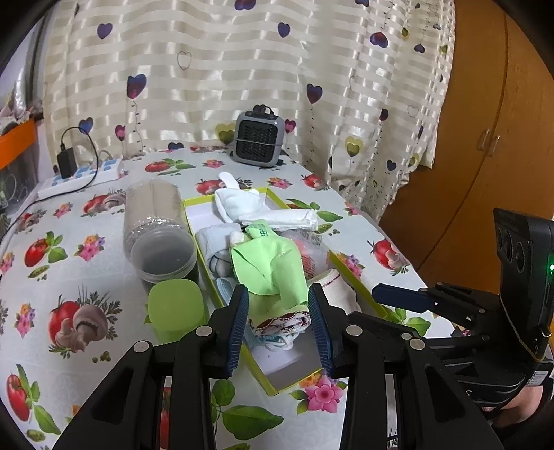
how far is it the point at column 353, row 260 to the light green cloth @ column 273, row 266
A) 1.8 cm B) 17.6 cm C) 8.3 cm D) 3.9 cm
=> B
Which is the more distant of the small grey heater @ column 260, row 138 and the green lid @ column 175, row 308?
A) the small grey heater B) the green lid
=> A
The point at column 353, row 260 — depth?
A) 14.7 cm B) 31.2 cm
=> B
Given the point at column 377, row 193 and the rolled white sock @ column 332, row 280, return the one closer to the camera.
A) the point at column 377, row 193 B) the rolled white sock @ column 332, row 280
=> B
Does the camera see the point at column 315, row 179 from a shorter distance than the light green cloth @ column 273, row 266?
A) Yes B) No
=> B
